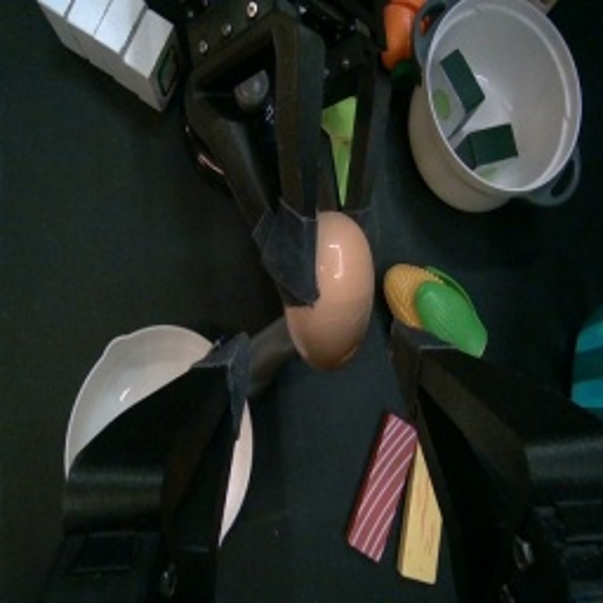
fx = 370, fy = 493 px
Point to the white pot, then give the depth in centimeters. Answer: <554, 107>, 30.3 centimeters
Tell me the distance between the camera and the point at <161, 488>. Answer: It's 7.0 centimeters away.
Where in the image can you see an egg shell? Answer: <335, 288>
